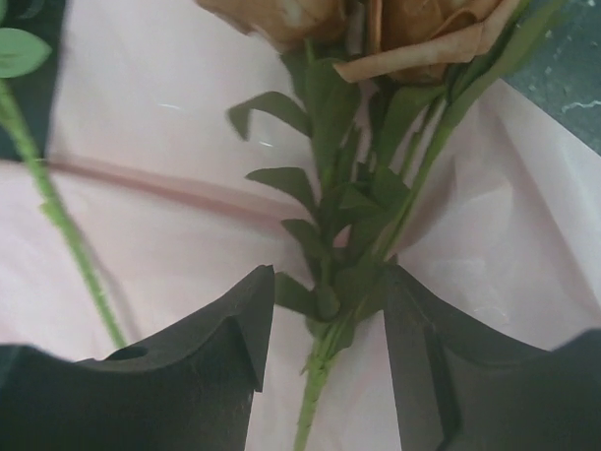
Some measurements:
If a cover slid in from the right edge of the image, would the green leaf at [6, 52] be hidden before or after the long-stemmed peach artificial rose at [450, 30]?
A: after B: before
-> A
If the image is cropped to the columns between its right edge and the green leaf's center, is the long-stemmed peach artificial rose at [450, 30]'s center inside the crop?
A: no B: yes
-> B
